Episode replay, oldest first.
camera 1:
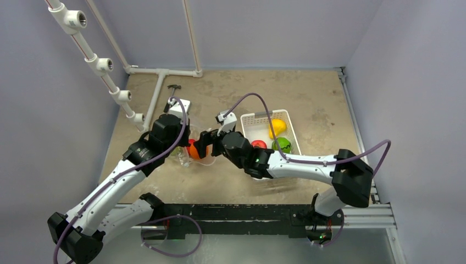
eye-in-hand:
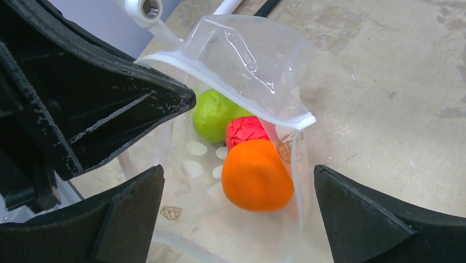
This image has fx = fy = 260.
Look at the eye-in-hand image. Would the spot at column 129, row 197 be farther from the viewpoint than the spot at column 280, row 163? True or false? false
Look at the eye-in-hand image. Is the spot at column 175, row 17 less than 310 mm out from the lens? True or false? false
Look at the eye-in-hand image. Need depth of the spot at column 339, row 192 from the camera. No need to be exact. roughly 112 mm
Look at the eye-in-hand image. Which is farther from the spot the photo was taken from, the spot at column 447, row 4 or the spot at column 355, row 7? the spot at column 355, row 7
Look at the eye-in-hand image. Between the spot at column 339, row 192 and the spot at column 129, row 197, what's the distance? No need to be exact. roughly 90 mm
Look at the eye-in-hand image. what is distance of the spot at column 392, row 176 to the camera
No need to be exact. roughly 273 mm
